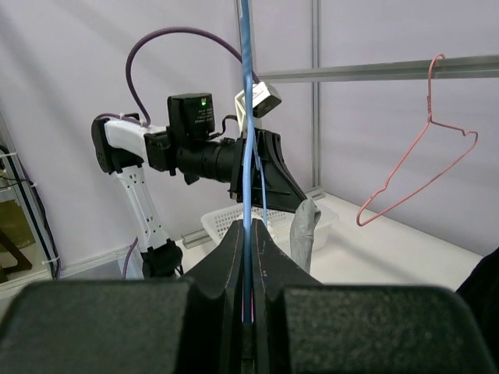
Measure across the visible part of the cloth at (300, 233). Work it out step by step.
True size ≈ 2.8 cm
Edges: (290, 232), (313, 236)
Size in the image = sqrt((313 - 290)^2 + (236 - 232)^2) = 23 px
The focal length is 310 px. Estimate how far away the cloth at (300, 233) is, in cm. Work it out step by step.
Distance from the camera = focal length * true size / size in the image = 310 * 2.8 / 23 = 37.7 cm
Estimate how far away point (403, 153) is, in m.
0.960
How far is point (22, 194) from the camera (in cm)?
78.8
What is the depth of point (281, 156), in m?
0.408
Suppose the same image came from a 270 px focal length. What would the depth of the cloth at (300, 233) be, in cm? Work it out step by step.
Distance from the camera = focal length * true size / size in the image = 270 * 2.8 / 23 = 32.9 cm
